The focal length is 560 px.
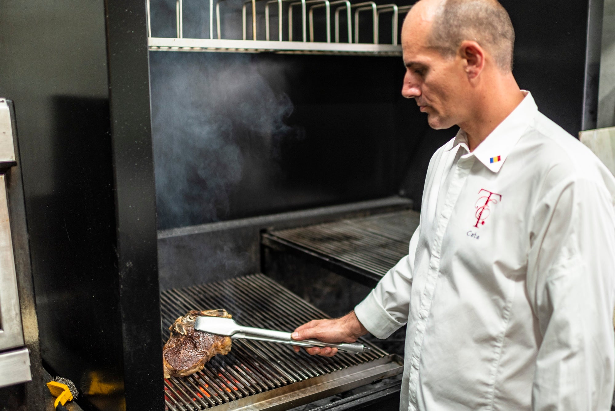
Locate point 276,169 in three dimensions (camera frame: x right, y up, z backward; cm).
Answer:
(-14, 17, -261)

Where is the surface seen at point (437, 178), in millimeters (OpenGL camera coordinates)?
(315, 65, -1364)

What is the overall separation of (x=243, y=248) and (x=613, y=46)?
159cm

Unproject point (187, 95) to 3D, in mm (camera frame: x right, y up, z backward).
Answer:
(-495, 451, -2312)

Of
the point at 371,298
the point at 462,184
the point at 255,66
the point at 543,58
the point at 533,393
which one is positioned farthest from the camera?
the point at 255,66

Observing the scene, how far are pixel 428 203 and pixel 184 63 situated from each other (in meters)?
1.36

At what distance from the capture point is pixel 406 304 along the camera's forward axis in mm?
1469

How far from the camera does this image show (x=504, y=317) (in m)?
1.12

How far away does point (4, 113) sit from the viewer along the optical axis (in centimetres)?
113

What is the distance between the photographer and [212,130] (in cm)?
240

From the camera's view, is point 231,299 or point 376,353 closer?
point 376,353

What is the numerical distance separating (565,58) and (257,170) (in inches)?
51.9

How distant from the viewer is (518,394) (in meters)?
1.13

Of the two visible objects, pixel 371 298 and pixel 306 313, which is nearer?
pixel 371 298

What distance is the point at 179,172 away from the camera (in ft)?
7.67

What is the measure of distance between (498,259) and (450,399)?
35 cm

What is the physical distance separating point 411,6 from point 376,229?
3.32ft

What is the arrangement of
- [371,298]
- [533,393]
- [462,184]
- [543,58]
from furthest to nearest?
[543,58] > [371,298] > [462,184] > [533,393]

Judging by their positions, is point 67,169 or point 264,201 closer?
point 67,169

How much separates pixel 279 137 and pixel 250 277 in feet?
2.14

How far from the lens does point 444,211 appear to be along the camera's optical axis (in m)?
1.25

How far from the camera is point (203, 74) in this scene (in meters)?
2.34

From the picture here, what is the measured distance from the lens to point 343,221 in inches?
107
